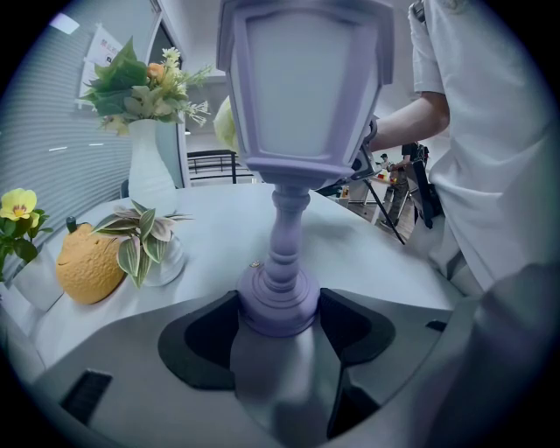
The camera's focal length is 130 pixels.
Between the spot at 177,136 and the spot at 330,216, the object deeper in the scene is the spot at 177,136.
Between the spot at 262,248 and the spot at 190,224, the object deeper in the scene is the spot at 190,224.
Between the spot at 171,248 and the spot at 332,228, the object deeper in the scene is the spot at 332,228.
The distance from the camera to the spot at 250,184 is 53.6 cm.
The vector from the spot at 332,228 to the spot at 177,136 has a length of 216.6 cm.
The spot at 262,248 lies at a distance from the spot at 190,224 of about 15.7 cm.
